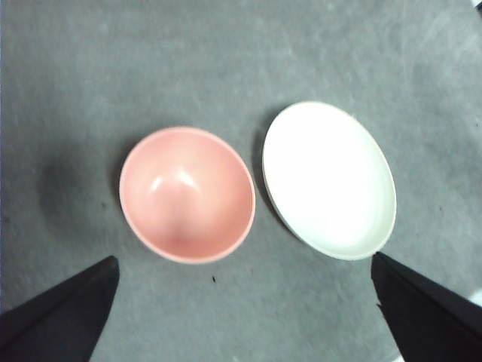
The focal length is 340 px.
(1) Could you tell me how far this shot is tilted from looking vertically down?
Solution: about 33°
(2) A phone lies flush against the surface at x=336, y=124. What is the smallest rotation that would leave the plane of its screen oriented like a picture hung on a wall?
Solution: about 61°
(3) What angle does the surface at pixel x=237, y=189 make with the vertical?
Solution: about 32°
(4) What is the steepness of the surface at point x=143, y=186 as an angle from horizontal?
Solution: about 56°
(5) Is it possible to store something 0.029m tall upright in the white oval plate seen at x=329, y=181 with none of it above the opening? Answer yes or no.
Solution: no
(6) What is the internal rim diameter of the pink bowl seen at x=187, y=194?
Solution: about 0.115m
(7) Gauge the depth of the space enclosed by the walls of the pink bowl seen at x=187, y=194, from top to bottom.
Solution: about 0.051m
